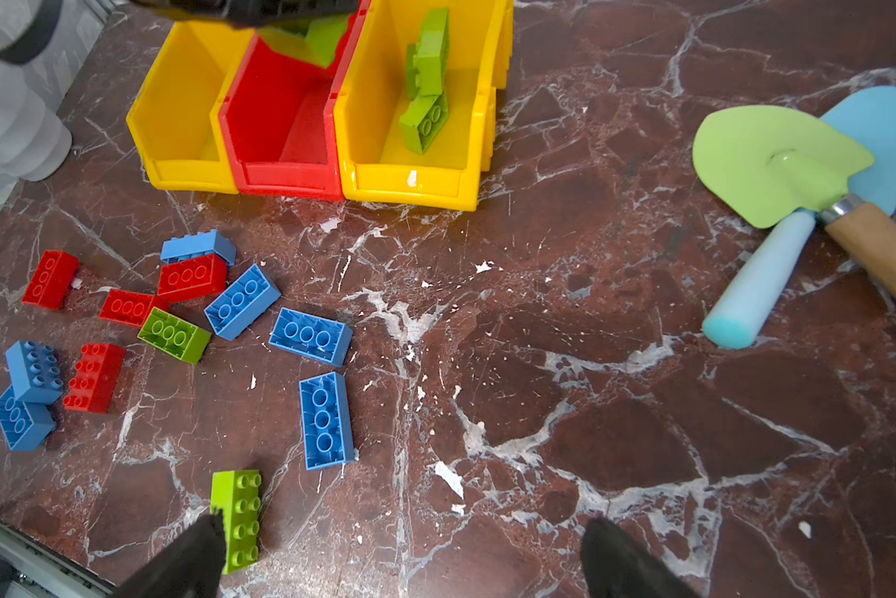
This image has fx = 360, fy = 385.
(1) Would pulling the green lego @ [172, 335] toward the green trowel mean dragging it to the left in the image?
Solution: No.
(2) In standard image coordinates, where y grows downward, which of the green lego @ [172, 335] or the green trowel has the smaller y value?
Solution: The green trowel.
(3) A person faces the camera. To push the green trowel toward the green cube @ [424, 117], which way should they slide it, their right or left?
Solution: Right.
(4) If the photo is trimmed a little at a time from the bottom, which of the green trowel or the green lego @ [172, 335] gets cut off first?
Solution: The green lego.
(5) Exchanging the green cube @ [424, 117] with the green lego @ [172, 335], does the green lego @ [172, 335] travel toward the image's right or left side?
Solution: Right.
